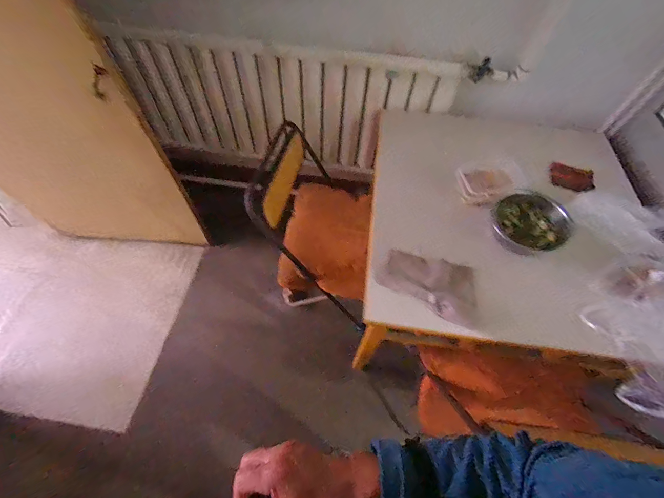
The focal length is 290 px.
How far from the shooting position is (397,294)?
0.744 m

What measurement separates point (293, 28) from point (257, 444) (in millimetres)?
1642

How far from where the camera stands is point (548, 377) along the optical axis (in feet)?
2.621

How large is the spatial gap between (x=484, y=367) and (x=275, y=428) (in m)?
0.948

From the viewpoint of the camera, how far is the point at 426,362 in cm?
93.3

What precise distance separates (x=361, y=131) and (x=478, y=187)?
2.079ft

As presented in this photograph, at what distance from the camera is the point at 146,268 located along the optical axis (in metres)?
1.663

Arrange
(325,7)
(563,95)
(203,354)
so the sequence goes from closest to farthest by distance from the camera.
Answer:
(325,7) → (563,95) → (203,354)

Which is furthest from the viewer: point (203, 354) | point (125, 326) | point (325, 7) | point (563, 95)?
point (125, 326)

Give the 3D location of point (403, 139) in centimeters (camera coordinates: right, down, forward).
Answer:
(30.3, -46.5, 123.8)

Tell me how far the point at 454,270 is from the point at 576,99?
86.0cm

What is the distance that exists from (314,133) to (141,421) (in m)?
1.587

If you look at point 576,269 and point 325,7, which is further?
point 325,7

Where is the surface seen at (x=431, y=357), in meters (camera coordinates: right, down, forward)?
(0.313, 0.342, 0.924)

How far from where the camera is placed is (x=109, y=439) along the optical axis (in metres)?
1.177

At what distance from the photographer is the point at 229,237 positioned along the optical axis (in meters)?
1.738

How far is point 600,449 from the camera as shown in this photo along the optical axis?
0.709 meters

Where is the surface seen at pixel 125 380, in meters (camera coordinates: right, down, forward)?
(-1.047, 0.668, 1.482)

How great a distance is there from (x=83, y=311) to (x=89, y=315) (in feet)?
0.135

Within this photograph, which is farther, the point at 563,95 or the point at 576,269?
the point at 563,95

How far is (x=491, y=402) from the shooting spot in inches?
32.84

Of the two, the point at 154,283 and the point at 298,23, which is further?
the point at 154,283

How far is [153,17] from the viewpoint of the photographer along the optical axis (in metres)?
1.023
